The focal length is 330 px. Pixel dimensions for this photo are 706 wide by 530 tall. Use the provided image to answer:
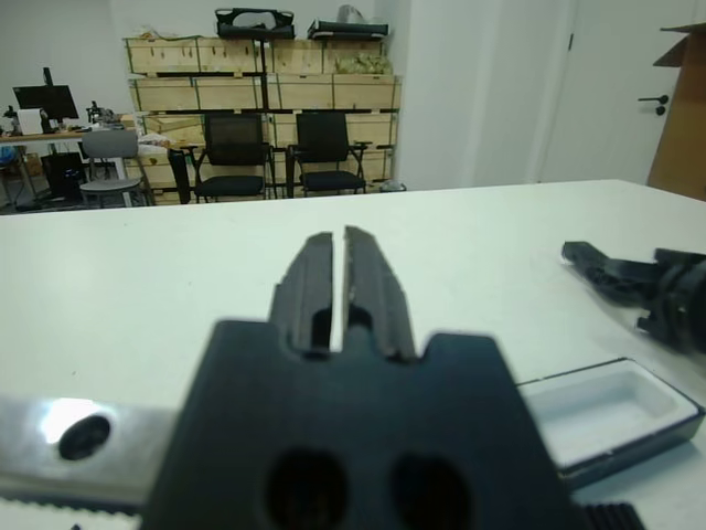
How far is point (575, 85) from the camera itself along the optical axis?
245.0 centimetres

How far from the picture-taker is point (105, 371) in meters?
0.222

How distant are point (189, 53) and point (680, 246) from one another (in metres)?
3.030

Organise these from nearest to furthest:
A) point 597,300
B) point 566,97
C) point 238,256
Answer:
point 597,300, point 238,256, point 566,97

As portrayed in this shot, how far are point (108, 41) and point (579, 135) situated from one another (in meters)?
4.012

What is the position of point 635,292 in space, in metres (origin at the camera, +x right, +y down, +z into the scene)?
(0.251, 0.021, 0.267)

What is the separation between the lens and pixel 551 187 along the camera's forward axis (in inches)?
28.81

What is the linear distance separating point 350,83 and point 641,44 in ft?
6.225

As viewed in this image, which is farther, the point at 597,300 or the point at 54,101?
the point at 54,101

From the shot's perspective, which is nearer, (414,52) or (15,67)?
(414,52)

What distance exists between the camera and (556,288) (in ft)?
1.048

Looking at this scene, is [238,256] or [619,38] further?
[619,38]

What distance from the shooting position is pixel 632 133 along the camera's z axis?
209.1 cm

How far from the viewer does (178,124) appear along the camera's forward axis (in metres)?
2.602

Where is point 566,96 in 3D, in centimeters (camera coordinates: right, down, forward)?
(182.8, -133.5, 253.1)

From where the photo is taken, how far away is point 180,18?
2.576 metres

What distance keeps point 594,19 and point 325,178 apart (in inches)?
87.42

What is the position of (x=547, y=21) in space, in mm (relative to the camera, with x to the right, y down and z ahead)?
(1594, -1825, 2374)

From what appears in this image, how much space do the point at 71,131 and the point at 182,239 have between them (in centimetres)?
305.9

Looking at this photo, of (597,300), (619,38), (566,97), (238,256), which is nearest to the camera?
(597,300)

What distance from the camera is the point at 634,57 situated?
2.012 metres

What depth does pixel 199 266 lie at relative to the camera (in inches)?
14.48

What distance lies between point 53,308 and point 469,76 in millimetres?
2921
